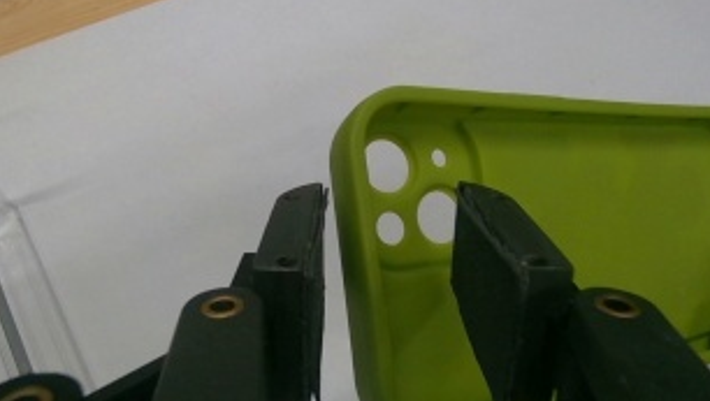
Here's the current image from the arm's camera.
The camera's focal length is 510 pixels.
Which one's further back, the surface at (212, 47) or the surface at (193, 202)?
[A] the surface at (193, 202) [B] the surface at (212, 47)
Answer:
B
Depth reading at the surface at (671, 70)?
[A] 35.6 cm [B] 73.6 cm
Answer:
A
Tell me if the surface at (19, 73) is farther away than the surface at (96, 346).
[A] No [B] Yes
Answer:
B
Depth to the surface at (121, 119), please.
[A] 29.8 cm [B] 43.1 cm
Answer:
A
